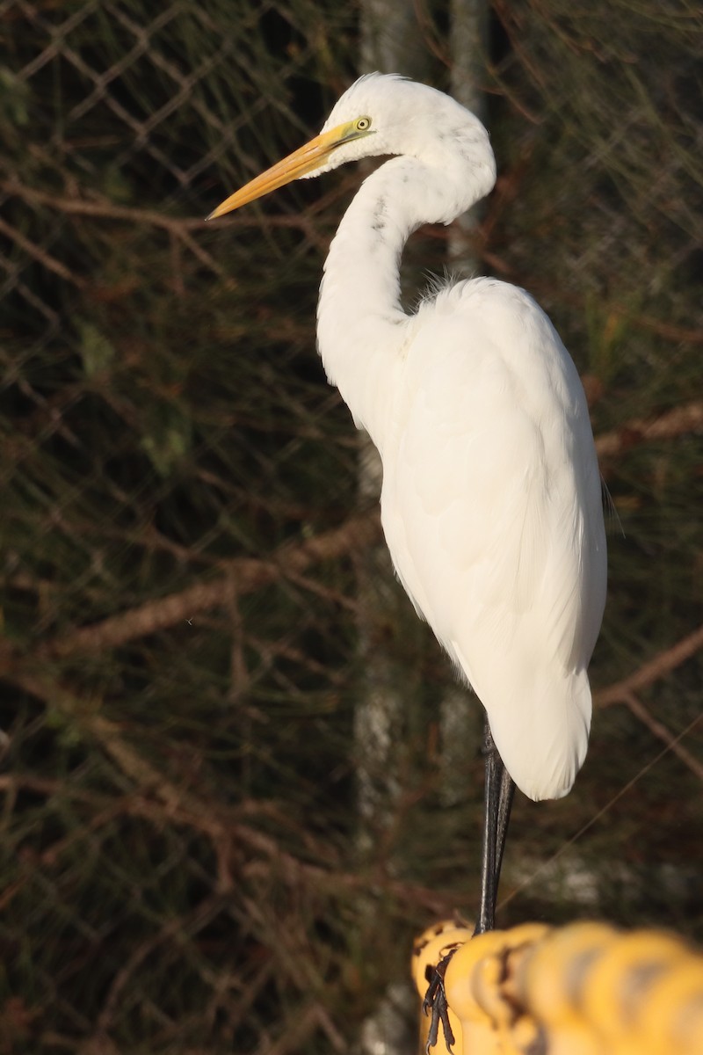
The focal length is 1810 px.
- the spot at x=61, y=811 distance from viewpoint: 1.90 m
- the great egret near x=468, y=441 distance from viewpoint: 1.41 m
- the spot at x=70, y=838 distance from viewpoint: 1.89 m
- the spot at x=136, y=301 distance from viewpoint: 1.82 m
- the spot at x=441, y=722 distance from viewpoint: 1.93 m
